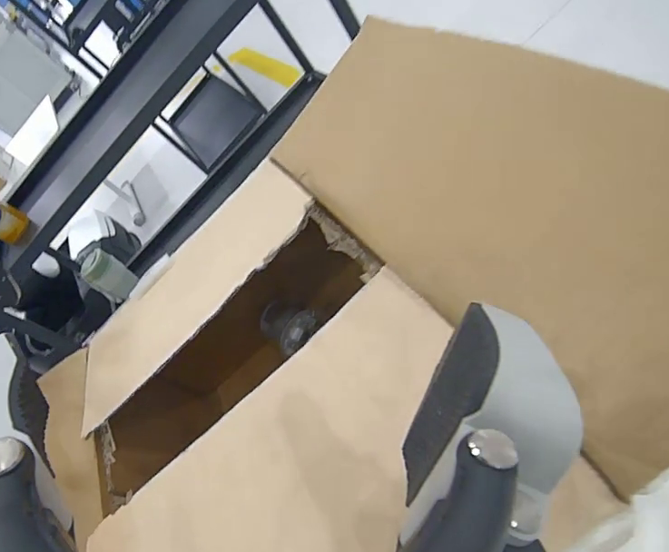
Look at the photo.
The picture puts the spot at x=526, y=384 at a depth of 0.086 m.
The range from the camera to the spot at x=301, y=412 is 0.204 m.
In this photo, of the spot at x=105, y=146 and the spot at x=265, y=349, the more distant one is the spot at x=105, y=146.
Between the spot at x=615, y=102 and the spot at x=254, y=238, the more distant from the lens is the spot at x=254, y=238.
A string stretched from the spot at x=105, y=146 to the spot at x=526, y=384 would measure 0.672 m.
The picture puts the spot at x=327, y=396 at a depth of 0.202 m.
Taking depth into account, the spot at x=327, y=396 and the spot at x=615, y=102 are 0.174 m apart.
The spot at x=301, y=412 lies at a distance from the spot at x=254, y=238 of about 0.125 m.
